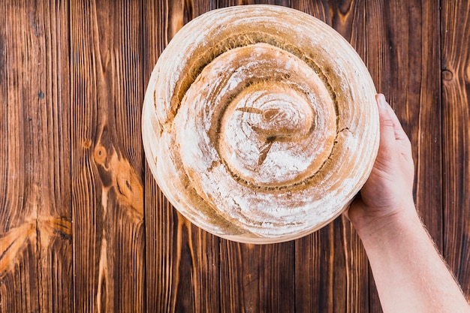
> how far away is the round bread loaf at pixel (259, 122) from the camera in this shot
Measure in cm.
It's about 53.5 cm away.
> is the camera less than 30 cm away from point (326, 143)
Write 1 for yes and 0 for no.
0
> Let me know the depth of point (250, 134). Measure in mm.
Approximately 538 mm.
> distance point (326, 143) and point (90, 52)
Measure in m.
Somewhere around 0.416 m.
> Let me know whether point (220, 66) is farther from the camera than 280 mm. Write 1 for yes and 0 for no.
1
